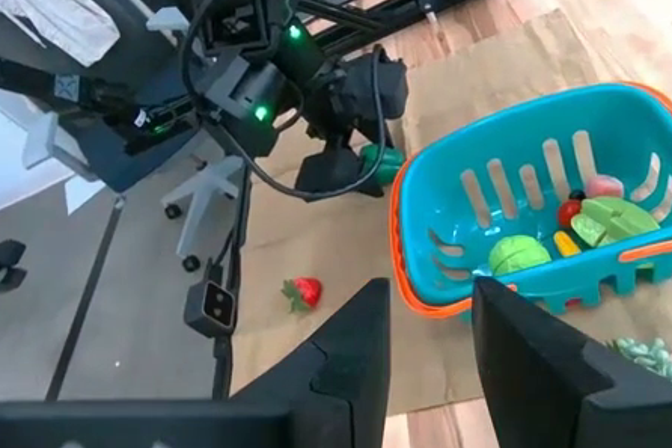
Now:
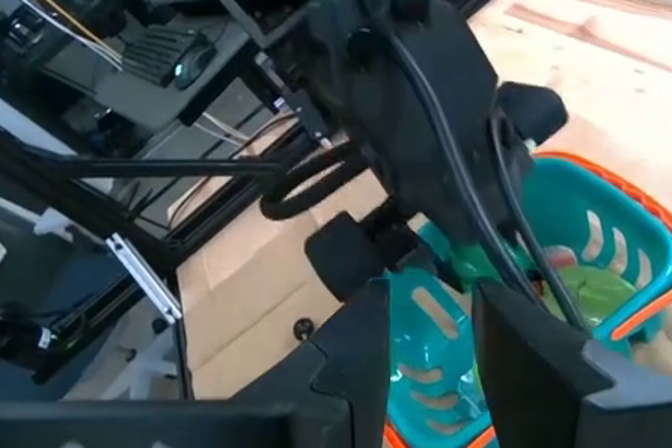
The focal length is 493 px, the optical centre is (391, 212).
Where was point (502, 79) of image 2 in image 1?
[629, 2]
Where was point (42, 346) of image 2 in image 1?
[137, 124]
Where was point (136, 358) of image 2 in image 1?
[205, 169]
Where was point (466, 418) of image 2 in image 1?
[469, 292]
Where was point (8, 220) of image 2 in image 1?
[128, 10]
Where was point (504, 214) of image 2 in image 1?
moved
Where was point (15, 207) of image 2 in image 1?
out of view
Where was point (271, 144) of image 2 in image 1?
[380, 3]
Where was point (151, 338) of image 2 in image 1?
[221, 157]
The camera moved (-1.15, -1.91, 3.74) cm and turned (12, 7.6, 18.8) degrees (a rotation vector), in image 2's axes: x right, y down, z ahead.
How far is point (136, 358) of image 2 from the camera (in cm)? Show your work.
In image 1: (205, 169)
Lens distortion: small
Without the rotation = (205, 169) rotated by (-12, -7.6, -18.8) degrees = (136, 350)
Parallax in y = 350 - 358 = -8 px, too small to triangulate
Depth ≈ 197.6 cm
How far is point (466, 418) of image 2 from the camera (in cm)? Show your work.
In image 1: (469, 292)
Lens distortion: small
Without the rotation = (469, 292) rotated by (-12, -7.6, -18.8) degrees = (446, 379)
Parallax in y = 379 - 418 = -39 px
Pixels from centre = 379 - 212 = 167 px
Depth = (focal length · move down - pixels from centre · move ahead) / parallax = (493 · (-1.91) - 167 · 3.74) / (-39) = (-941.63 - 624.58) / (-39) = -1566.21 / (-39) = 40.2 cm
